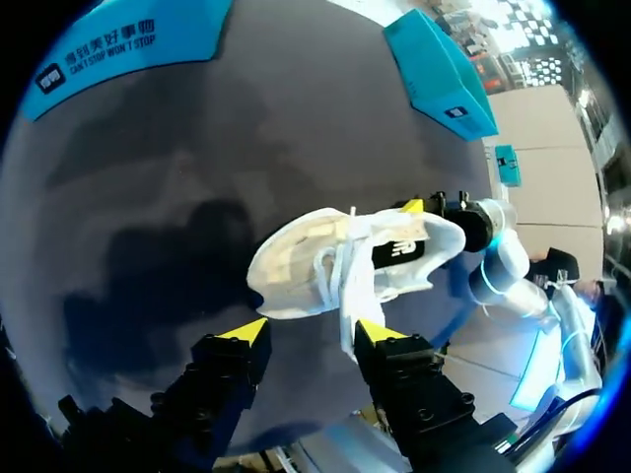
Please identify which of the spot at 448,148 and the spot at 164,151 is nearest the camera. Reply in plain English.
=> The nearer one is the spot at 164,151.
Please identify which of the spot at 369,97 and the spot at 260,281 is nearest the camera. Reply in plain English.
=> The nearer one is the spot at 260,281.
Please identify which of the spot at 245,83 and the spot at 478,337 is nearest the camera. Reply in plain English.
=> The nearer one is the spot at 245,83.
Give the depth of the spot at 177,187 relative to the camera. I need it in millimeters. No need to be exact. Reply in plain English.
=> Roughly 182mm from the viewpoint.
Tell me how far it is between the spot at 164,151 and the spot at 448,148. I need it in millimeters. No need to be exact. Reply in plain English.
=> It's about 613mm.
